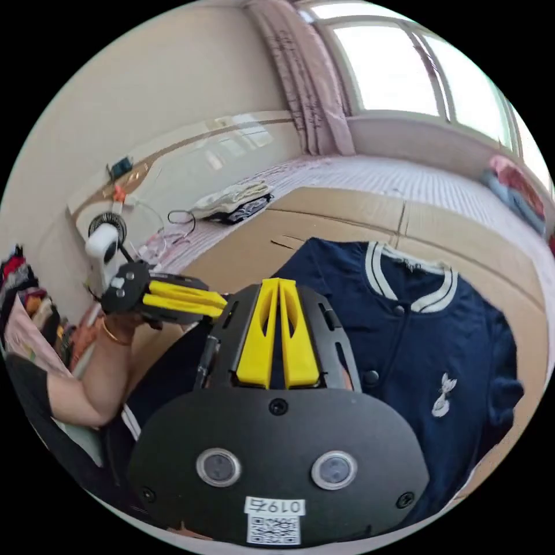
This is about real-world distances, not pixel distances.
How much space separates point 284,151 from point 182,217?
7.636 feet

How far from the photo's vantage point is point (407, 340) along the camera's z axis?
330mm

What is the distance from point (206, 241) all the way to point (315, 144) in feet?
10.099

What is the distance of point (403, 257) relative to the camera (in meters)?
0.520

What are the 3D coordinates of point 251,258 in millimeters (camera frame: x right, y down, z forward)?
(-138, -119, 771)

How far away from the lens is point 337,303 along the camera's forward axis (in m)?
0.479

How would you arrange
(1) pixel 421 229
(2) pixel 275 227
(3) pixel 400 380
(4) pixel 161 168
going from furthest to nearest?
(4) pixel 161 168 > (2) pixel 275 227 > (1) pixel 421 229 > (3) pixel 400 380

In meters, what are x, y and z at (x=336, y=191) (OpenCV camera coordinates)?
(0.433, -0.703, 1.092)

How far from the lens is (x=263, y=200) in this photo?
1.282 metres

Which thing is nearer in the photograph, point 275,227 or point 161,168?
point 275,227

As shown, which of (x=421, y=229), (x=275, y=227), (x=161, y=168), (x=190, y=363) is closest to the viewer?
(x=190, y=363)

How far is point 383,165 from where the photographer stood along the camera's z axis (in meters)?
1.639

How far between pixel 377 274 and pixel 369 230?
0.321m

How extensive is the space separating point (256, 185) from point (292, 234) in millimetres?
669

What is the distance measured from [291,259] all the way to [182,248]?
944 mm

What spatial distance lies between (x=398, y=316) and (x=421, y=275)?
21.2cm

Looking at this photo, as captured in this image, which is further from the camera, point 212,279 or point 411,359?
point 212,279

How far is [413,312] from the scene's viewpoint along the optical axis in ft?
1.213

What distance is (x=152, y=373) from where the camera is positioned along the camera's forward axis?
1.362 feet

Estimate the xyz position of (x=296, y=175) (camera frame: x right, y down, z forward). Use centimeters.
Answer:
(21.1, -133.0, 174.9)

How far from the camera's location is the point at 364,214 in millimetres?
802

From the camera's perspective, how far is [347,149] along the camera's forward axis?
2243 mm

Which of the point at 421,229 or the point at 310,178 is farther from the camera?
the point at 310,178
